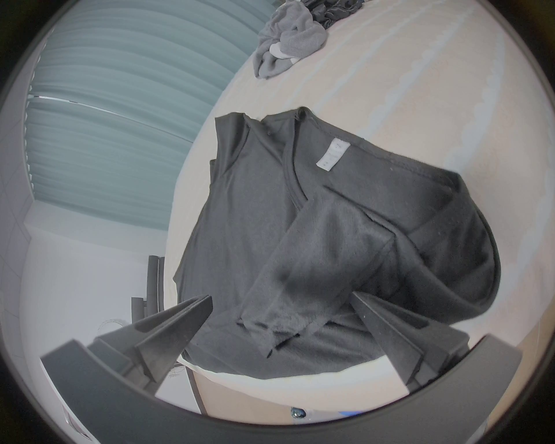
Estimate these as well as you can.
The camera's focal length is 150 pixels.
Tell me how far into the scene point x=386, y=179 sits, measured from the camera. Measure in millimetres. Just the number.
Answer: 89
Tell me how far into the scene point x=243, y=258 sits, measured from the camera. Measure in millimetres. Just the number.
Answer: 188
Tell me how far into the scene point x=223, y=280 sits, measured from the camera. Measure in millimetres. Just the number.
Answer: 215
